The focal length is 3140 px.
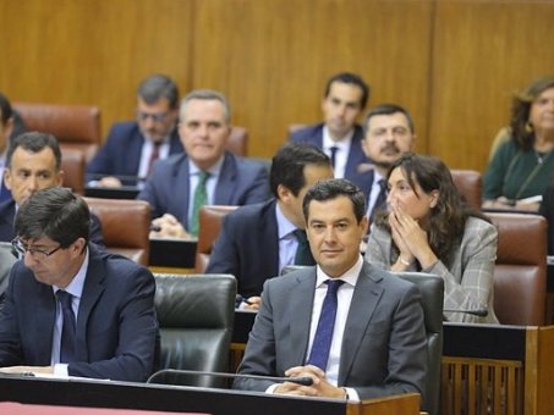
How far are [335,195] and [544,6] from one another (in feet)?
29.7

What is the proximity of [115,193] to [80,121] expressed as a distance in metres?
3.36

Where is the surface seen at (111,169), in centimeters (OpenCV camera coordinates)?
(-91, -21, 1738)

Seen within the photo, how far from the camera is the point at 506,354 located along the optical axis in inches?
373

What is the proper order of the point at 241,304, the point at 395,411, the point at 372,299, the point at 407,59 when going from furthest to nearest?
the point at 407,59 → the point at 241,304 → the point at 372,299 → the point at 395,411

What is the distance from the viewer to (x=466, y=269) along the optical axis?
34.7 feet

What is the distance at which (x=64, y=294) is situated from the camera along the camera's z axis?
927 centimetres

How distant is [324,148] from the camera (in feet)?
52.7

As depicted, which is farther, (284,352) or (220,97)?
(220,97)

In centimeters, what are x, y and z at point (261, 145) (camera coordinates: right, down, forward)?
(-10, -38, 1914)

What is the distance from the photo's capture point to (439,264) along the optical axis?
34.4 feet

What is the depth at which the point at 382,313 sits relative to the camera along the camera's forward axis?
28.8 feet

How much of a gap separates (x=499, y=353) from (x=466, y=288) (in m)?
0.95

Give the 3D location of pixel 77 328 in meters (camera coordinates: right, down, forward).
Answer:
(-0.58, 0.35, 9.14)

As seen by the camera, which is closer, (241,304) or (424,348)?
(424,348)

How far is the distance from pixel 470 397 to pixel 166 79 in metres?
8.05

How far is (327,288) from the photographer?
9.08 m

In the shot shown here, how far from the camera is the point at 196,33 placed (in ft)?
62.6

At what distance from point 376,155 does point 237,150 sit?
118 inches

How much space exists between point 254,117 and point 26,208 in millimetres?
10041

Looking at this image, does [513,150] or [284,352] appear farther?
[513,150]

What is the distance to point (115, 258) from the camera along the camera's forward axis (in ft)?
30.8

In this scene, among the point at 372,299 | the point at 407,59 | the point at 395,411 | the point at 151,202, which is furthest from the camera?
the point at 407,59
